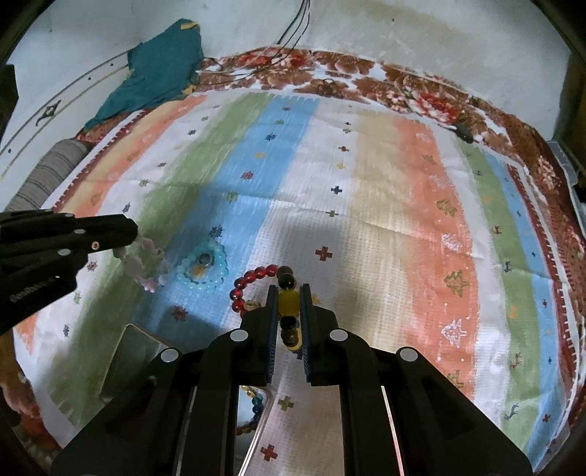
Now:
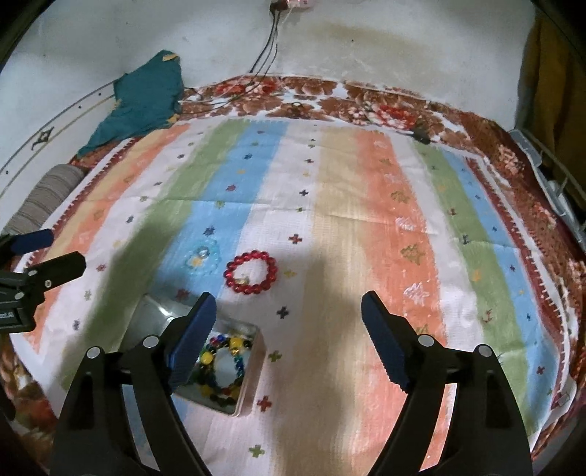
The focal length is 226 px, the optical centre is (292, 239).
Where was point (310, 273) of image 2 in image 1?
[339, 302]
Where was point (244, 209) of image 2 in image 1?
[261, 207]
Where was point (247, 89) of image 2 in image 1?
[273, 61]
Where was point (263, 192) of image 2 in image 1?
[286, 185]
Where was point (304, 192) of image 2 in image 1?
[337, 190]
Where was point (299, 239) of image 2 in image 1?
[329, 254]
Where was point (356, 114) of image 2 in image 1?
[395, 99]
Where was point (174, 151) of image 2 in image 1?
[185, 126]
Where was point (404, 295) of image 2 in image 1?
[441, 334]
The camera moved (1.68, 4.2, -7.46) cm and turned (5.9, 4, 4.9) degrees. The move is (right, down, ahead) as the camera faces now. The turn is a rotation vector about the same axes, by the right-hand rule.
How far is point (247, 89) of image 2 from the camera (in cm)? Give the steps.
Same point in image 1: (273, 61)
Lens distortion: too large to triangulate
Estimated depth ~ 78.8 cm
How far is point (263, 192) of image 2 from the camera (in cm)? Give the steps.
Same point in image 1: (286, 185)
Lens distortion: small
With the camera's turn undone = (286, 185) rotated by (-5.9, -4, -4.9) degrees = (267, 210)
Shift in y = 210 - 192 = 18 px
Pixels from centre = 210 - 239 = -29 px
Depth = (focal length * move down - pixels from centre * move ahead) / shift = (226 * 4.2 - (-29) * (-7.46)) / 18 = (949.2 - 216.34) / 18 = 732.86 / 18 = 40.7 cm
